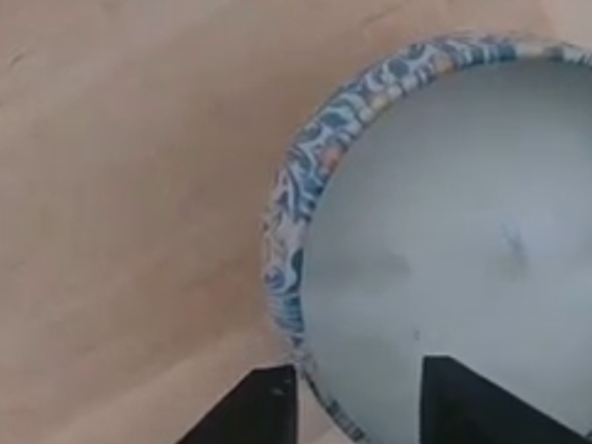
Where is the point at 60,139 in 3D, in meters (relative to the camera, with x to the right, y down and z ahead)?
(-0.037, -0.013, 0.127)

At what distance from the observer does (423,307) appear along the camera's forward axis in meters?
0.109

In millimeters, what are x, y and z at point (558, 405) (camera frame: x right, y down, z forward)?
(37, 26, 110)

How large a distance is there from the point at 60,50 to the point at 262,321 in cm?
5.5

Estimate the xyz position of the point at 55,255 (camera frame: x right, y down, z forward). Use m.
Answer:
(-0.039, 0.006, 0.130)

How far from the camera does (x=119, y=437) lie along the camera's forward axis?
137 mm

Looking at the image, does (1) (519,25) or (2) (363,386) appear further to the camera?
(1) (519,25)

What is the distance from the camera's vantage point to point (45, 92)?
12.6 centimetres

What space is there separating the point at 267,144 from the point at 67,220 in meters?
0.035

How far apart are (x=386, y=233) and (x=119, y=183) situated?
4.7 cm

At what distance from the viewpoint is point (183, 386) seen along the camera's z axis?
136 mm

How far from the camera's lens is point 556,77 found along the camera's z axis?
0.328 ft

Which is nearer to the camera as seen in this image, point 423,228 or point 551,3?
point 423,228

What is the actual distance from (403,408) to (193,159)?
5.2 centimetres

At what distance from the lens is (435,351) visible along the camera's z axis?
4.32 inches

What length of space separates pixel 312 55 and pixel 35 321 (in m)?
0.063

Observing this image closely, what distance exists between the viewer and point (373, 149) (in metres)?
0.103

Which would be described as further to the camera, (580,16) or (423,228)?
(580,16)

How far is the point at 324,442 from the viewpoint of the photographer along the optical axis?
141 millimetres

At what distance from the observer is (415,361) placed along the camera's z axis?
0.357 feet

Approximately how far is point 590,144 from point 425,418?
0.135 ft
